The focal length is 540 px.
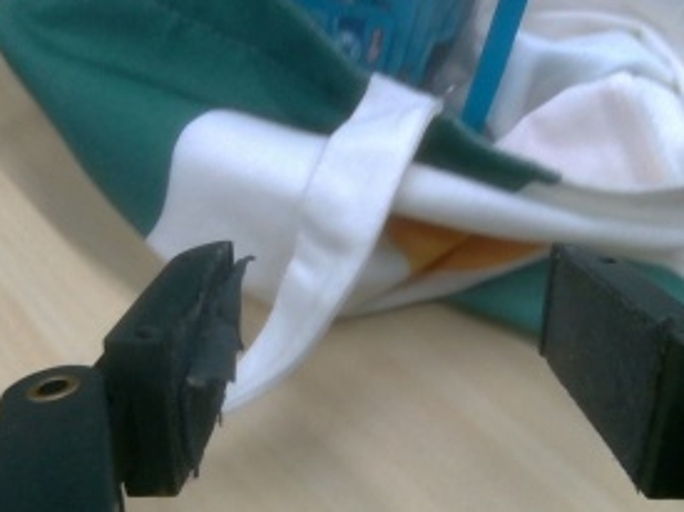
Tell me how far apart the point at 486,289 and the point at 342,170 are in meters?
0.080

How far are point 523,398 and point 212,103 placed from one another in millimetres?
142

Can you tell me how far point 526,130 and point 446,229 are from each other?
0.057 metres

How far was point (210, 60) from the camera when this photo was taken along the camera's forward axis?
0.183 meters

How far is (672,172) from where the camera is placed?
18.5cm

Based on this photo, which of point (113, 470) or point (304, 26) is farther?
point (304, 26)

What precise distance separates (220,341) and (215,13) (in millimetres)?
139

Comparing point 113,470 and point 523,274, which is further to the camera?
point 523,274

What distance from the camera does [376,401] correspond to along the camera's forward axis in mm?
180

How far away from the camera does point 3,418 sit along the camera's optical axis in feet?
0.199

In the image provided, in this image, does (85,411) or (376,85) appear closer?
(85,411)

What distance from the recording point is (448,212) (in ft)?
0.510

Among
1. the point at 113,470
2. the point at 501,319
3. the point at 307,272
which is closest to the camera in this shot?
the point at 113,470

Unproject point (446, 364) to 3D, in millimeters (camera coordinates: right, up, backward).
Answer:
(36, -38, -190)

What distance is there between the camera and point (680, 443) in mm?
71

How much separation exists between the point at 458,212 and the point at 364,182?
0.032 meters

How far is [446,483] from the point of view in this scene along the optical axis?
168 mm

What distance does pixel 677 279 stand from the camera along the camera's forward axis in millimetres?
191

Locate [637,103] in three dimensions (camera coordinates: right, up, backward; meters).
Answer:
(0.105, 0.054, -0.189)

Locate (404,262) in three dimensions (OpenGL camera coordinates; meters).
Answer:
(0.020, -0.002, -0.176)

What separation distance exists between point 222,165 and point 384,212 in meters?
0.049

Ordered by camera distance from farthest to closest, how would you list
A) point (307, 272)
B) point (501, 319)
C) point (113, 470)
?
point (501, 319) > point (307, 272) > point (113, 470)

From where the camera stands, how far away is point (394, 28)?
0.594 feet
